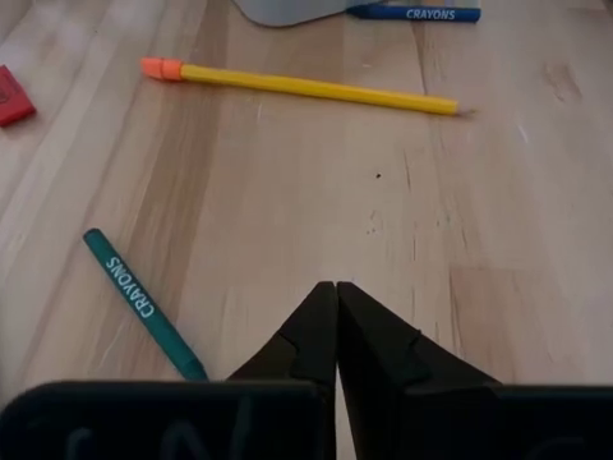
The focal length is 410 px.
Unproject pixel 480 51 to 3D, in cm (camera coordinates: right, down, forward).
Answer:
(10.9, -11.2, 26.0)

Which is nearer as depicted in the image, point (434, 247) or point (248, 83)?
point (434, 247)

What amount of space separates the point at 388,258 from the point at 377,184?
0.040 metres

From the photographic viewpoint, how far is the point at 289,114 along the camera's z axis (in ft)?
0.737

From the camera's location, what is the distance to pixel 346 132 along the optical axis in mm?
219

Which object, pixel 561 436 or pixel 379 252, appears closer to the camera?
pixel 561 436

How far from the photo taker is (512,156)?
0.700 ft

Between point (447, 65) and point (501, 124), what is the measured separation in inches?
2.11

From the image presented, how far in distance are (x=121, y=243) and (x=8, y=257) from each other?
0.155 feet

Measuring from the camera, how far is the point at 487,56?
0.257 meters

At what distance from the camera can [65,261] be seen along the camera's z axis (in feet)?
0.571

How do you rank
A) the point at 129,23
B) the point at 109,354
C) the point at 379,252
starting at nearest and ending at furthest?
the point at 109,354
the point at 379,252
the point at 129,23

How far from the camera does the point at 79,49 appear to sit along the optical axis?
250 mm

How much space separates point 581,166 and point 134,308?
0.223m

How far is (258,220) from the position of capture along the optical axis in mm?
188

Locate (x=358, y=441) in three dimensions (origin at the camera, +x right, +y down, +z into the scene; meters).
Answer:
(0.010, 0.042, 0.082)

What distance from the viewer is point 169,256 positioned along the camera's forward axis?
0.579 feet
